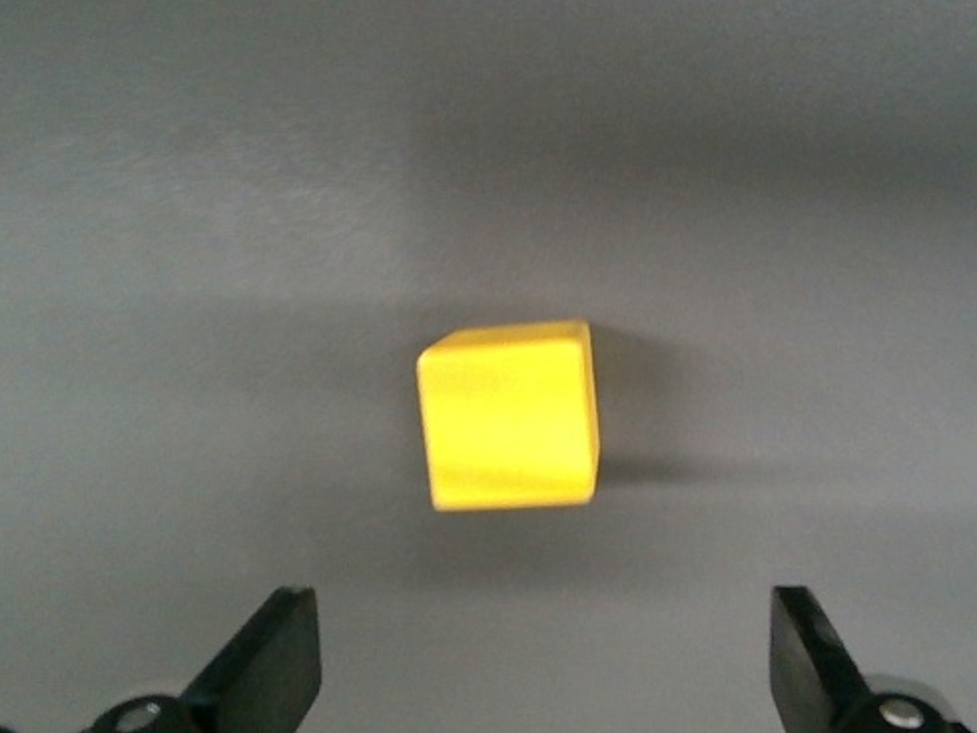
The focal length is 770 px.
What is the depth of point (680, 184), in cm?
26.6
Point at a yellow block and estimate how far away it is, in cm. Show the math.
Position in the image: (505, 393)
Opposite edges: (423, 425), (594, 410)
Apparent size = sqrt((594 - 423)^2 + (425 - 410)^2) = 172 px
Real size: about 5.2 cm
Depth = focal length * real size / apparent size = 770 * 5.2 / 172 = 23.3 cm
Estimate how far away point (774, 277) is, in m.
0.270
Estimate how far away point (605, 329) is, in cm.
27.5
